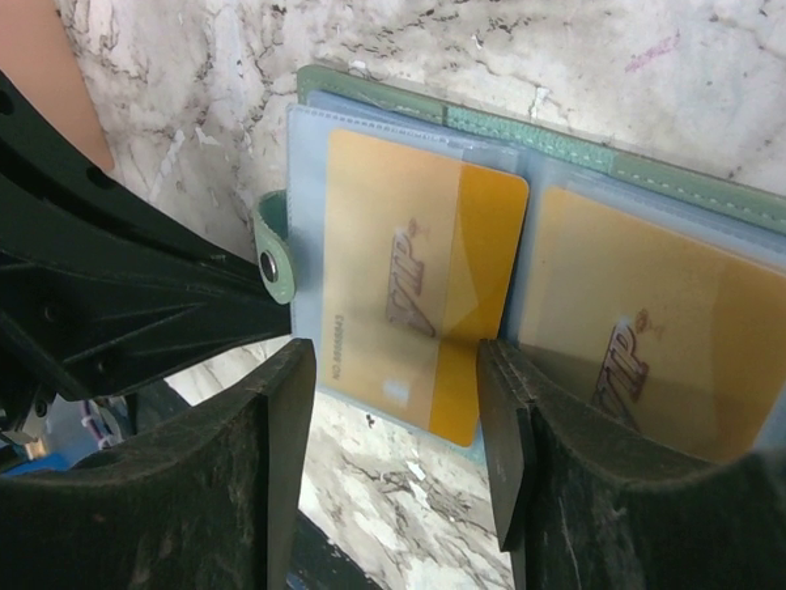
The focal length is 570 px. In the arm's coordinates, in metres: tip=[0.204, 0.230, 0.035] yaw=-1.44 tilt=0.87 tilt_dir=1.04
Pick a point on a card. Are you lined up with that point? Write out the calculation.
Card: pixel (425, 211)
Spot straight below the gripper: (429, 333)
Offset right in the image ≈ 0.000 m
Offset up in the image ≈ 0.035 m
Image right, in the arm's axes = (cos(yaw), sin(yaw)) = (cos(-1.44), sin(-1.44)) = (0.130, -0.991)
Image up, in the arm's axes = (-sin(yaw), cos(yaw)) = (0.991, 0.130)
Move = offset right * image right + offset up * image up = 0.000 * (0.130, -0.991) + 0.035 * (0.991, 0.130) = (0.035, 0.005) m
Goal = tip + move = (0.204, 0.230) + (0.035, 0.005) = (0.239, 0.235) m
Distance to move = sqrt(0.035^2 + 0.005^2) = 0.035 m
Lined up (within 0.02 m)? 0.035 >= 0.02, so no
